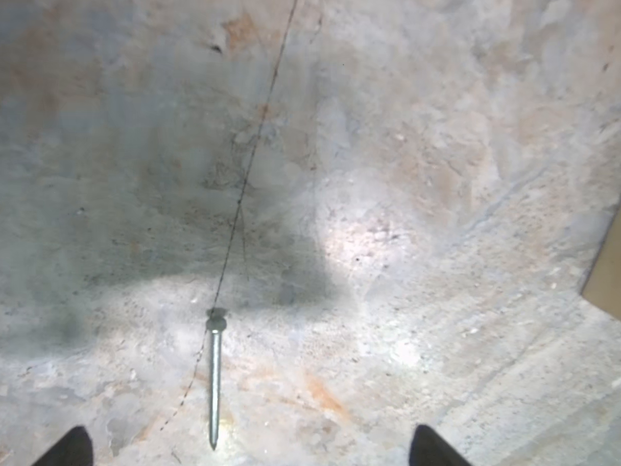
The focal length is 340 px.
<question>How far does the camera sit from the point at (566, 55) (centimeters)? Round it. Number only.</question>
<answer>11</answer>
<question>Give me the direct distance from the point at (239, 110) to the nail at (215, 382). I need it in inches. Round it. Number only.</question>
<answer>3</answer>
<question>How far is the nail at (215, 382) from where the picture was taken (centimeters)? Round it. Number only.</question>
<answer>12</answer>
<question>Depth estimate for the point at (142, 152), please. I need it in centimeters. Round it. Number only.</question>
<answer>9</answer>
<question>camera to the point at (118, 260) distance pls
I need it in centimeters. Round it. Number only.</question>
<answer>10</answer>
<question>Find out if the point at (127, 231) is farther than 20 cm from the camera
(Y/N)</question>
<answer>N</answer>
